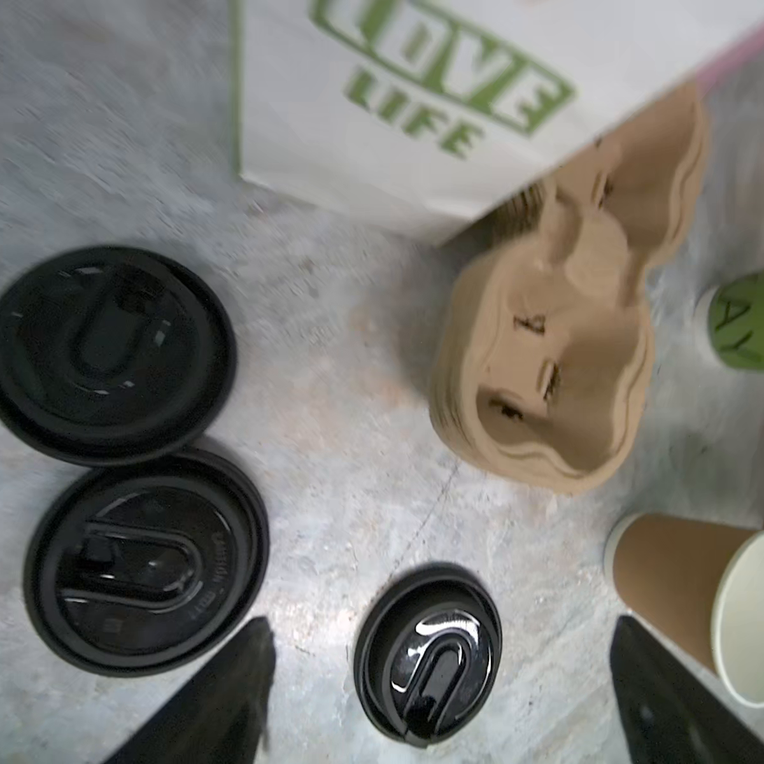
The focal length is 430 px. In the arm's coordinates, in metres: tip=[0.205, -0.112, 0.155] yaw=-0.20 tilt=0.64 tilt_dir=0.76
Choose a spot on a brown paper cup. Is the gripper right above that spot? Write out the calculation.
Brown paper cup: at (681, 581)
Where the gripper would land: (327, 508)
Gap right in the picture ≈ 0.182 m
Gap up in the picture ≈ -0.041 m
Picture right, in the arm's axes = (cos(yaw), sin(yaw)) = (cos(-0.20), sin(-0.20)) = (0.980, -0.199)
Picture up, in the arm's axes = (-sin(yaw), cos(yaw)) = (0.199, 0.980)
Move = gap right × picture right + gap up × picture up = 0.182 × (0.980, -0.199) + (-0.041) × (0.199, 0.980) = (0.170, -0.076) m
Goal = tip + move = (0.205, -0.112) + (0.170, -0.076) = (0.375, -0.188) m
Length of the move = √(0.170² + (-0.076)²) = 0.186 m
Lined up (within 0.02 m)? 0.186 ≥ 0.02, so no
